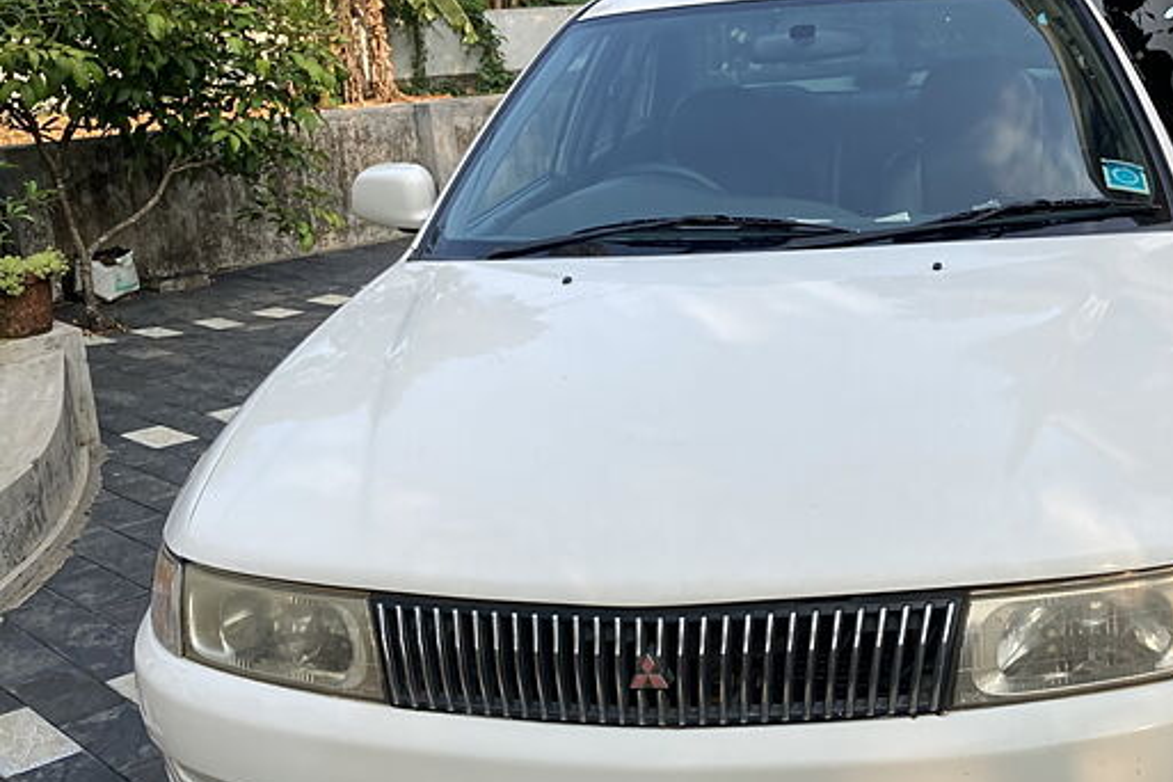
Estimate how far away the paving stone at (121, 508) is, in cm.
511.7
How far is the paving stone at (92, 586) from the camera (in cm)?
444.1
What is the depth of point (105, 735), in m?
3.438
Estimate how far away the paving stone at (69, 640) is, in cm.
407.4
